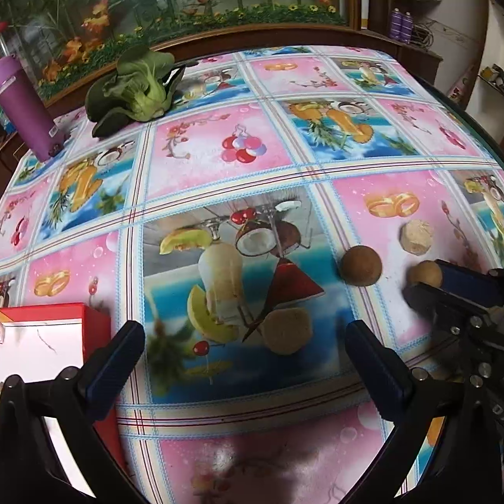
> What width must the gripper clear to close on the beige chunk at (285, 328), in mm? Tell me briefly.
Just about 25 millimetres.
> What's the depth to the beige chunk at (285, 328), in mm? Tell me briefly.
About 116 millimetres from the camera.
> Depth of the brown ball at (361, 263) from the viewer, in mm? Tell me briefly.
Somewhere near 111 millimetres.
